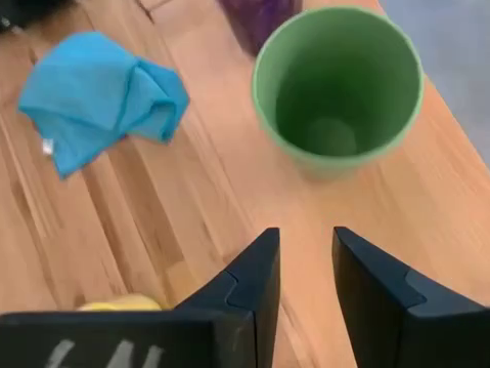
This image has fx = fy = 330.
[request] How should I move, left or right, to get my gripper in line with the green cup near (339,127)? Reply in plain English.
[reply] Easy: right.
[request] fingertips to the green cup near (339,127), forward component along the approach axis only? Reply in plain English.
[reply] It's 204 mm.
